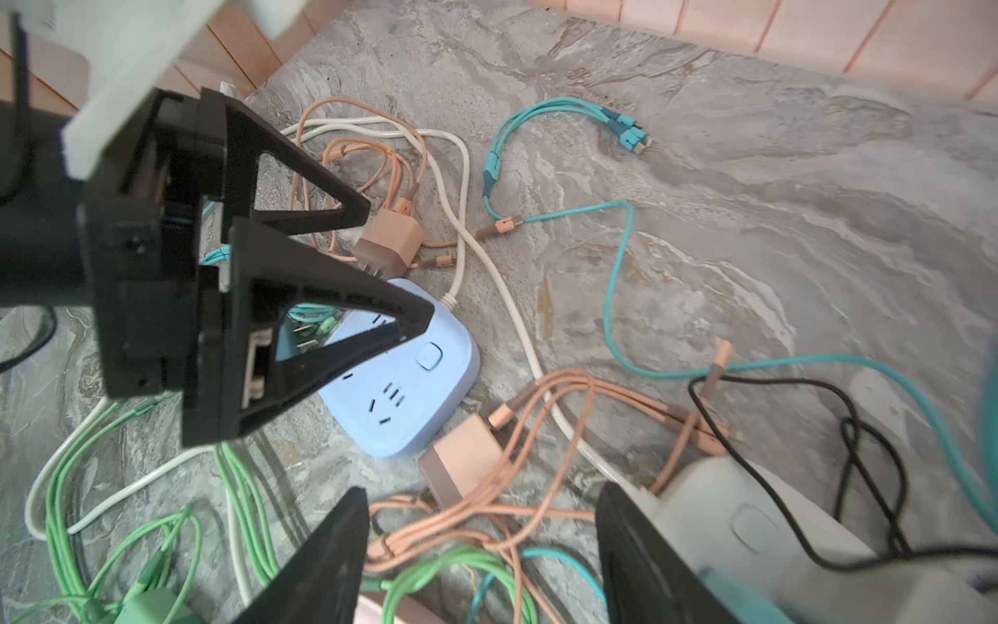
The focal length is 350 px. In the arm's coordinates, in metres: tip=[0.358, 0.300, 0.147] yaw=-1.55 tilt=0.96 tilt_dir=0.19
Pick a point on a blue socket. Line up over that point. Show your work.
Blue socket: at (410, 389)
Spot straight below the gripper: (524, 499)
Error right in the image: about -0.064 m
Error up in the image: about 0.059 m
Image right, in the arm's axes = (cos(yaw), sin(yaw)) = (cos(-1.55), sin(-1.55)) = (0.021, -1.000)
Image up, in the arm's axes = (-sin(yaw), cos(yaw)) = (1.000, 0.021)
Move = error right * image right + error up * image up = -0.064 * (0.021, -1.000) + 0.059 * (1.000, 0.021) = (0.058, 0.065) m
Target = tip + move = (0.358, 0.300) + (0.058, 0.065) = (0.416, 0.365) m
Distance to move = sqrt(0.058^2 + 0.065^2) = 0.087 m
Lined up before moving (within 0.02 m)? 0.087 >= 0.02, so no
